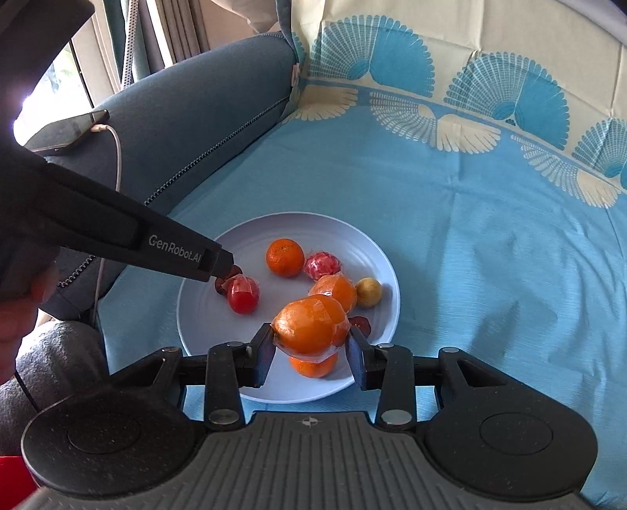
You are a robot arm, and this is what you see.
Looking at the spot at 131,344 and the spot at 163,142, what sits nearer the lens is the spot at 131,344.
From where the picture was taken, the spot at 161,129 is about 12.5 inches away.
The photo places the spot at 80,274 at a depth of 9.7 inches.
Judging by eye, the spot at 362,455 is 1.8 inches from the camera.
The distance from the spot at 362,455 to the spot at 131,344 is 10.7 inches.
